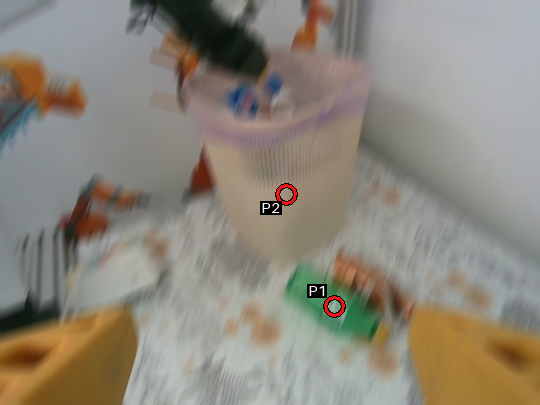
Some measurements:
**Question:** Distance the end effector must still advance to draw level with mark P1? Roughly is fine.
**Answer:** 29 cm.

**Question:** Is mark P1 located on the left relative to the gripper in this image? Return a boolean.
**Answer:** False

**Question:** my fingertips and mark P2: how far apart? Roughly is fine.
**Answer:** 40 cm.

